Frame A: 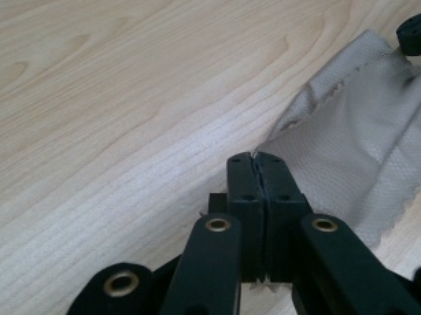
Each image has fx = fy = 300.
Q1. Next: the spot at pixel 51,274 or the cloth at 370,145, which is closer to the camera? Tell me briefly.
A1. It's the spot at pixel 51,274.

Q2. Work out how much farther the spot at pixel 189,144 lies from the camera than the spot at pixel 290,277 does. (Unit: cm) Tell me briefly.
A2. Something like 12.1 centimeters.

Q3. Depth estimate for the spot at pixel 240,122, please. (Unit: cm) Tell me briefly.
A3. Looks like 21.1 centimeters.

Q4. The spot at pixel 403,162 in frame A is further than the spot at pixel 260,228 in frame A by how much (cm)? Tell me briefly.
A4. 12.1 centimeters, approximately.

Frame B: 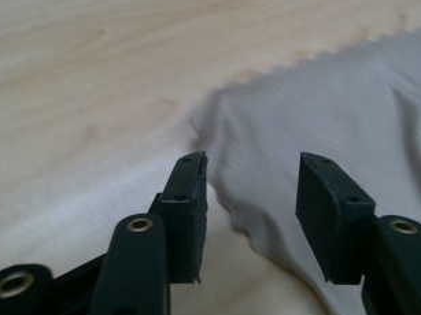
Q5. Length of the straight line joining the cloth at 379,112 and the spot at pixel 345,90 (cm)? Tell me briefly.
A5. I'd say 2.2 centimeters.

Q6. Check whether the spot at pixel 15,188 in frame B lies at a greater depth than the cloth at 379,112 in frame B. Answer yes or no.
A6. no

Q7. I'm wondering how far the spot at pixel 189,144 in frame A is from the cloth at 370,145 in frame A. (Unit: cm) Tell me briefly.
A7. About 12.4 centimeters.

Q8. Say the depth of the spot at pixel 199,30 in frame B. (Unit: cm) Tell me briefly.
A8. Estimated at 18.1 centimeters.

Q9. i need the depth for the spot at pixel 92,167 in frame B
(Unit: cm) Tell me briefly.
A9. Looks like 14.3 centimeters.

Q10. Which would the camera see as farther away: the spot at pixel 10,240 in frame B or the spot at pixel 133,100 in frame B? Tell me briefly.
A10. The spot at pixel 133,100 in frame B, by depth.

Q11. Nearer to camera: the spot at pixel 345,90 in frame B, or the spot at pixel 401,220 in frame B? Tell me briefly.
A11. The spot at pixel 401,220 in frame B.

